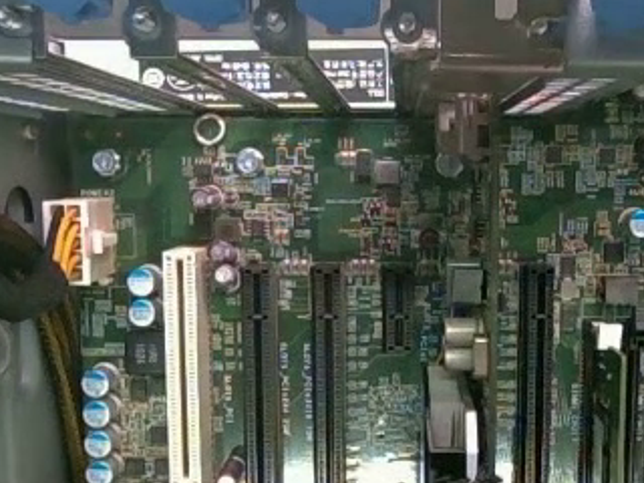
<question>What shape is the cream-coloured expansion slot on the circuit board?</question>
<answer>A long, narrow rectangle</answer>
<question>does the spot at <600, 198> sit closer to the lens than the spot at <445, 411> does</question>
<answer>no</answer>
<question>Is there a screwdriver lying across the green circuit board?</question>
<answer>No, there is no screwdriver lying on the board.</answer>
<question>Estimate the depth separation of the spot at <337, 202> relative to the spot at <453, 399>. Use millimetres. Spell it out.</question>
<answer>sixty millimetres</answer>
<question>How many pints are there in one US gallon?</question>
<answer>Eight pints</answer>
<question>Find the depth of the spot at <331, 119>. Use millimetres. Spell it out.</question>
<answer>two hundred thirty-four millimetres</answer>
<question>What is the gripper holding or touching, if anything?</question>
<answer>No gripper can be made out in the photo, so nothing is seen being held or touched.</answer>
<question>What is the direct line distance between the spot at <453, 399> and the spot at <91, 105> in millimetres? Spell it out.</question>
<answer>one hundred seventeen millimetres</answer>
